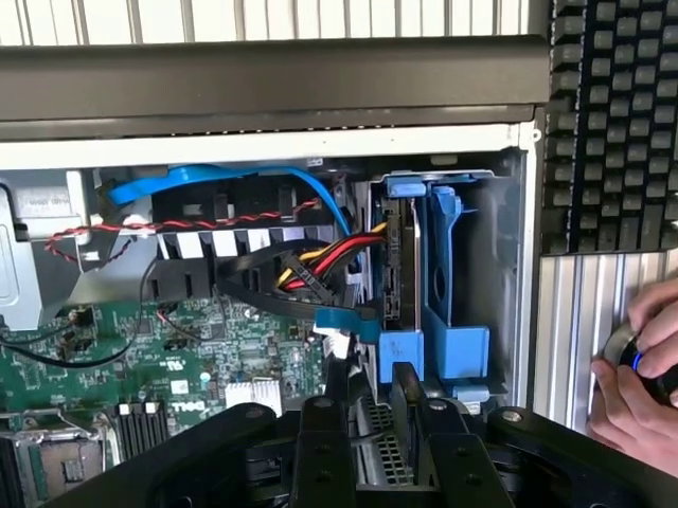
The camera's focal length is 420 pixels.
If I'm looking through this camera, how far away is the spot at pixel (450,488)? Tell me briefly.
About 7.2 cm from the camera.
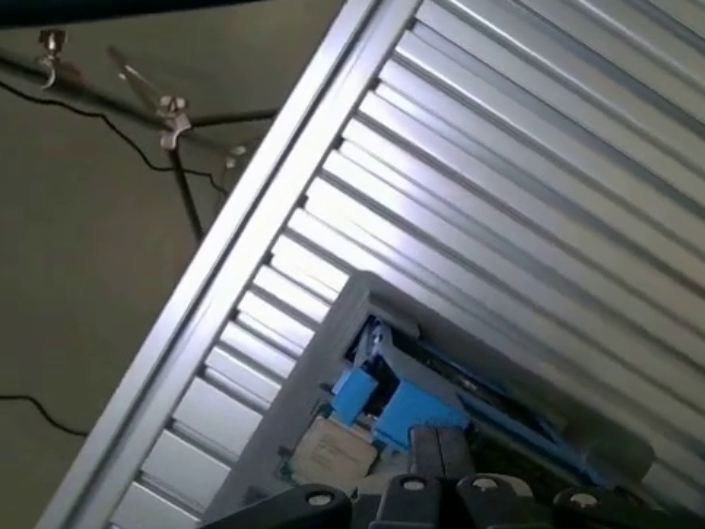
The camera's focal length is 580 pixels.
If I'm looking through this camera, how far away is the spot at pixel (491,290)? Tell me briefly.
About 33.9 cm from the camera.
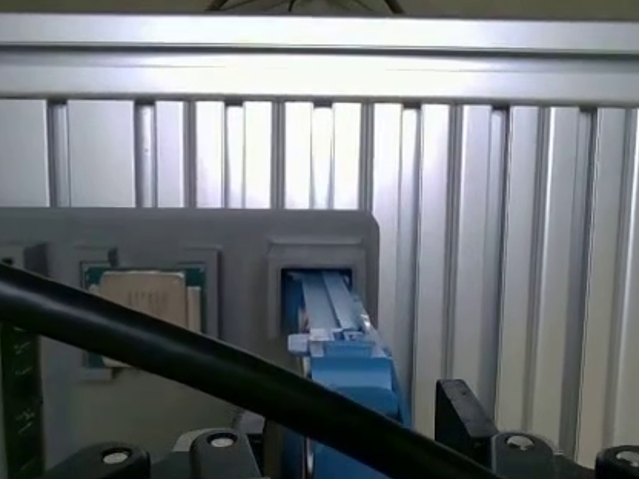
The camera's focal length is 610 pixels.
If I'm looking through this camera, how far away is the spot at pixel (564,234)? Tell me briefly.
About 28.0 cm from the camera.
